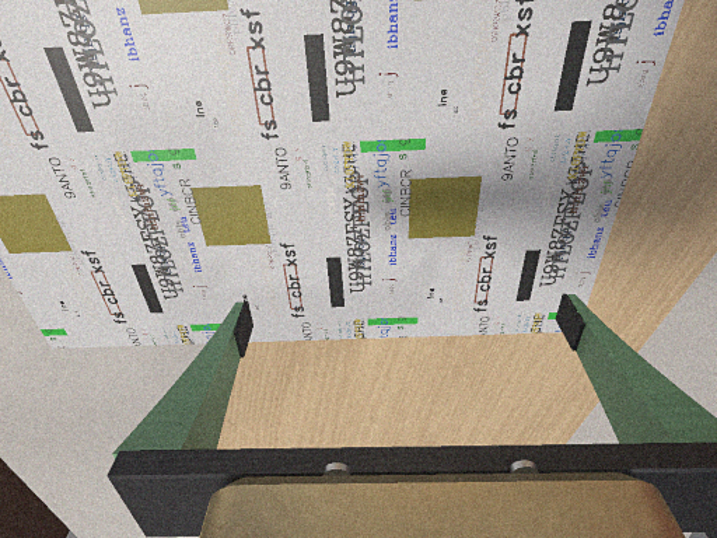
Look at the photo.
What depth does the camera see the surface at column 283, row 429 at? around 294 mm
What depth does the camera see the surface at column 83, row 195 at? around 198 mm
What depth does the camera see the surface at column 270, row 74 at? around 170 mm
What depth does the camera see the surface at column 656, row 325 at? around 242 mm
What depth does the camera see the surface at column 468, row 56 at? around 166 mm
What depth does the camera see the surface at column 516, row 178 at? around 193 mm
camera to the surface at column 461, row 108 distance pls around 177 mm
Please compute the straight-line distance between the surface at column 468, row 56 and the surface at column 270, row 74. around 75 mm
